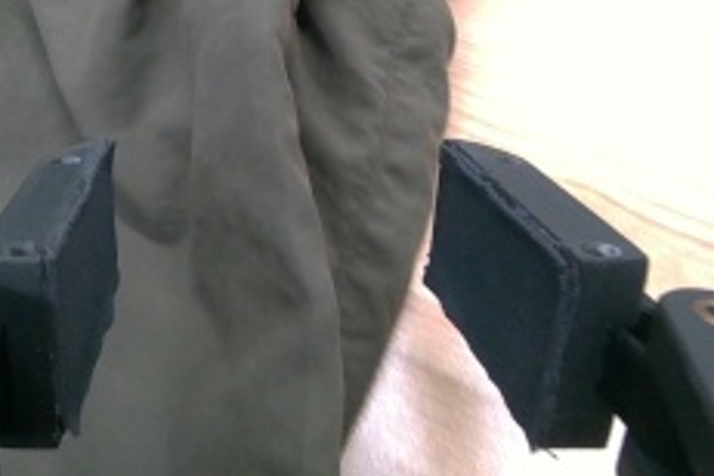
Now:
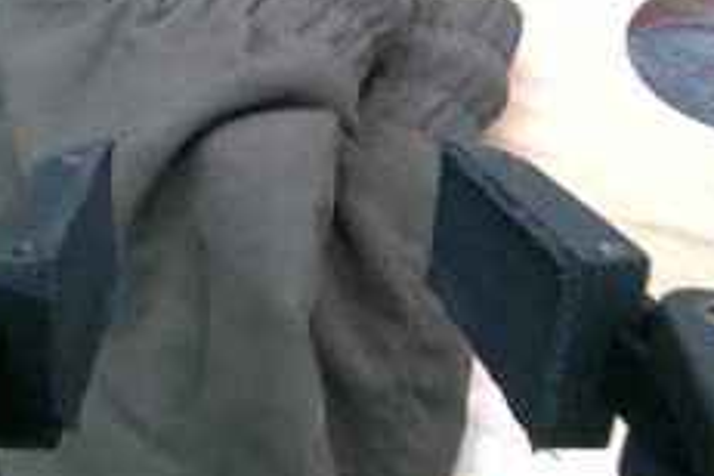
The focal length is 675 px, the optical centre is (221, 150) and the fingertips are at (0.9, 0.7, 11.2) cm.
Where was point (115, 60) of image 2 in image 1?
out of view
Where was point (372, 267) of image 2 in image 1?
[343, 60]
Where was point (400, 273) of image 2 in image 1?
[370, 70]
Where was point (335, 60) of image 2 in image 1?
out of view
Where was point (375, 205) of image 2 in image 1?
[346, 13]
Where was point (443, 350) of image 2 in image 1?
[409, 134]
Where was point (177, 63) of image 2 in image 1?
out of view
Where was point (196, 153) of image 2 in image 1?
out of view
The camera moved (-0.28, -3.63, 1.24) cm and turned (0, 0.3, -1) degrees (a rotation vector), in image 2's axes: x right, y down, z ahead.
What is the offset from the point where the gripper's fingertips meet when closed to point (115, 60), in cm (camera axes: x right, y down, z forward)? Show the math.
Same point in image 1: out of view, so can't triangulate
Depth: about 14.0 cm
Right of the camera = (x - centre x) * depth / focal length = (115 - 221) * 14.0 / 675 = -2.2 cm
Down from the camera = (y - centre y) * depth / focal length = (60 - 150) * 14.0 / 675 = -1.9 cm
Offset = (right, down, depth) - fingertips = (-2.2, -1.9, 14.0) - (0.9, 0.7, 11.2) = (-3.1, -2.6, 2.8) cm
Between the fingers? no
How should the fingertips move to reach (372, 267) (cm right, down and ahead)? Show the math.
Same point in image 1: (343, 60)
Lens distortion: small
Corrected for the turn = (343, 60) rotated by (0, -0.3, 1) degrees = (341, 62)
Parallax in y = 62 - 267 = -205 px
Pixels from centre = 62 - 150 = -88 px
Depth = (focal length * move down - pixels from centre * move ahead) / parallax = (675 * (-3.63) - (-88) * 1.24) / (-205) = (-2450.25 - (-109.12)) / (-205) = -2341.13 / (-205) = 11.4 cm
Right of the camera = (x - centre x) * depth / focal length = (372 - 221) * 11.4 / 675 = 2.6 cm
Down from the camera = (y - centre y) * depth / focal length = (267 - 150) * 11.4 / 675 = 2.0 cm
Offset = (right, down, depth) - fingertips = (2.6, 2.0, 11.4) - (0.9, 0.7, 11.2) = (1.7, 1.3, 0.2) cm
Between the fingers? maybe
